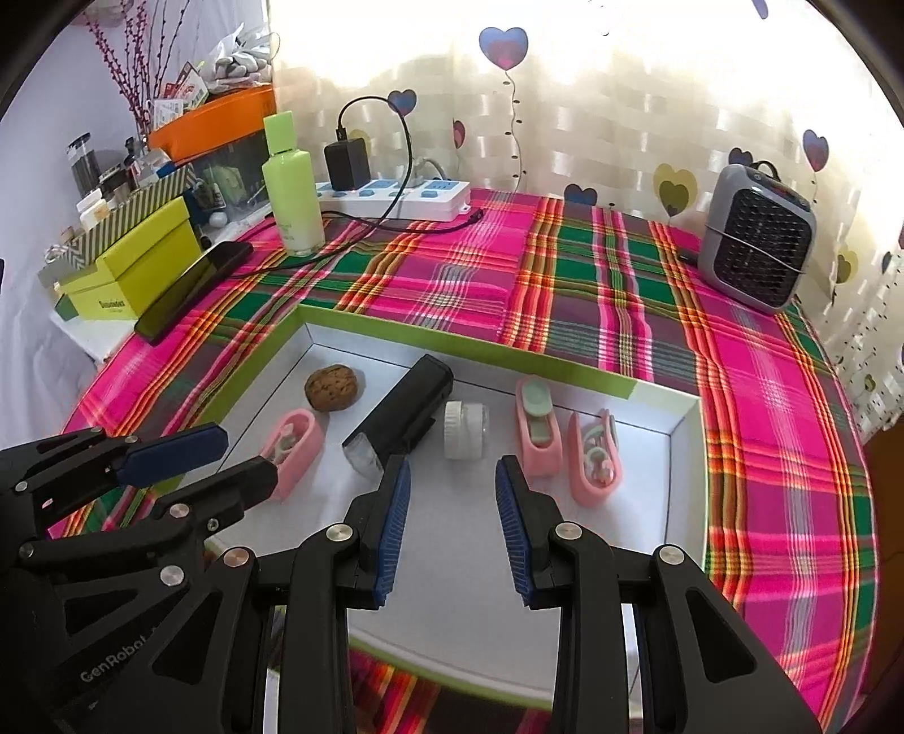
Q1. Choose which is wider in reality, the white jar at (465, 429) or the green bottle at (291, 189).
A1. the green bottle

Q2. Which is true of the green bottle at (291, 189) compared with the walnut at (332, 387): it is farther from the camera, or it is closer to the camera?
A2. farther

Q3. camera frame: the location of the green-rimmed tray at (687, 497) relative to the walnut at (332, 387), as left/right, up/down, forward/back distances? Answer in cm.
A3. right by 17.0 cm, down by 5.0 cm, back by 5.1 cm

